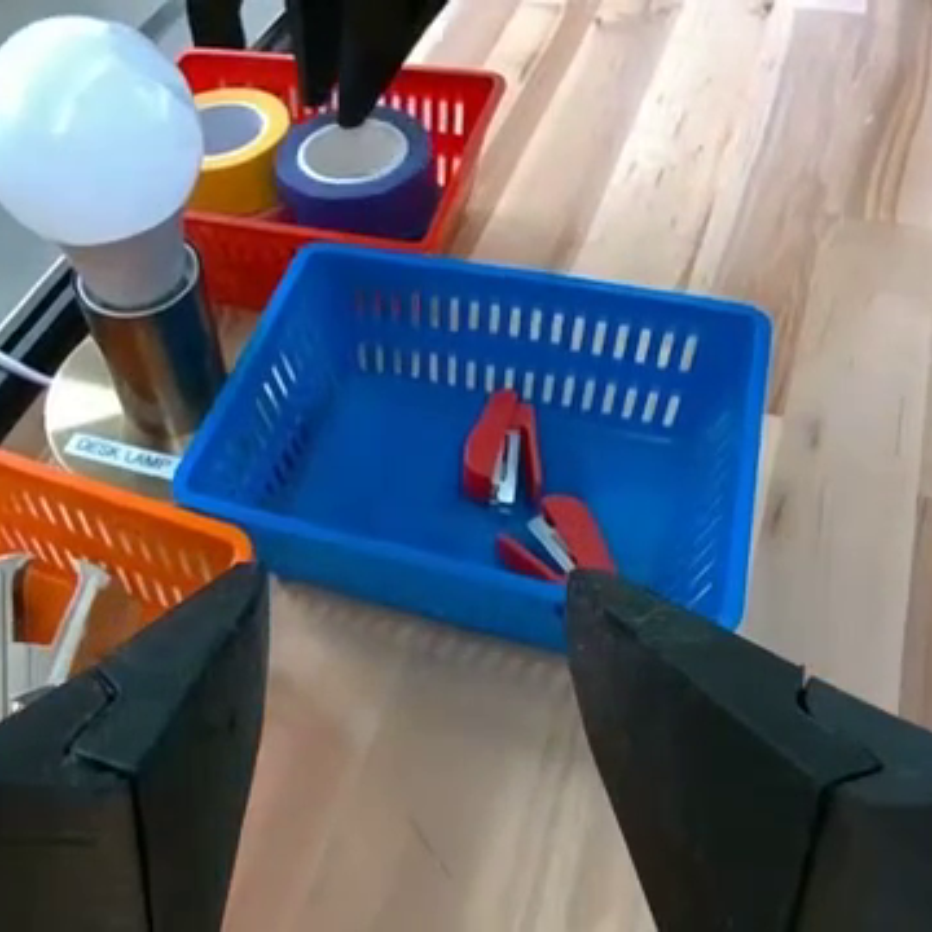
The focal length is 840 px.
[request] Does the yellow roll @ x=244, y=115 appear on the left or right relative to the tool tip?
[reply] From what I can see, left.
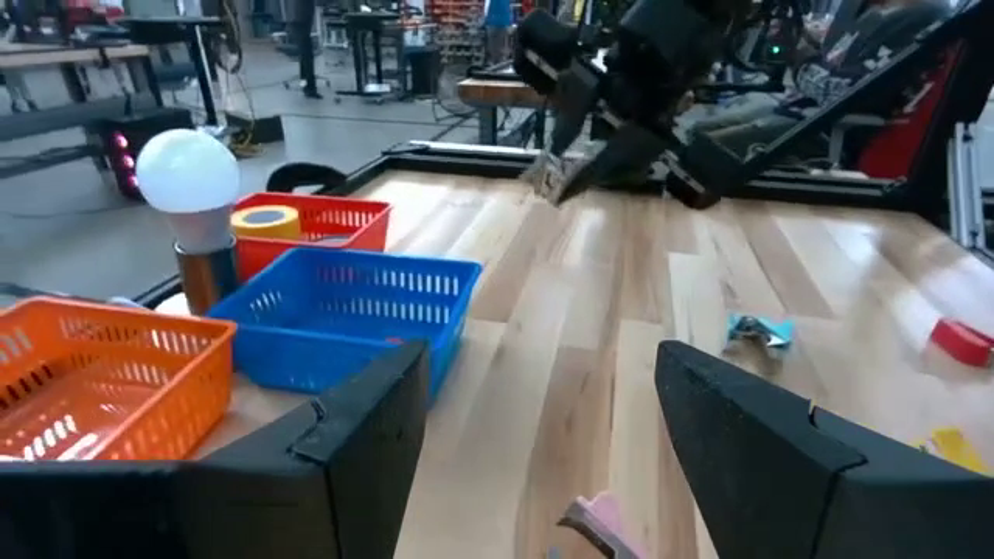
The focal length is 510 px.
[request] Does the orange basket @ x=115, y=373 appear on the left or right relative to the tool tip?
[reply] From what I can see, left.
